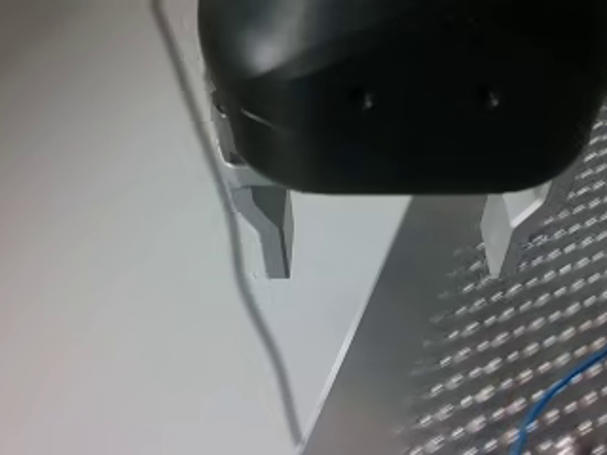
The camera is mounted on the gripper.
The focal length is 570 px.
How far away does the spot at pixel (365, 404) sit from the point where this was shot in m?

0.353 m

how far apart the spot at pixel (65, 389) and the spot at pixel (577, 201)
In m, please.

0.391 m

The spot at pixel (287, 330) — depth in m?

0.391 m

What's the distance between the spot at pixel (365, 404) and the spot at pixel (287, 330) in m?

0.074 m

what's the real distance the spot at pixel (410, 364) to the spot at pixel (592, 275)
In m, please.

0.151 m

How far is the spot at pixel (401, 328) from me, looking through this camera in m?

0.384 m

How far is the spot at pixel (577, 201) from where the picture was taken in m?

0.438 m

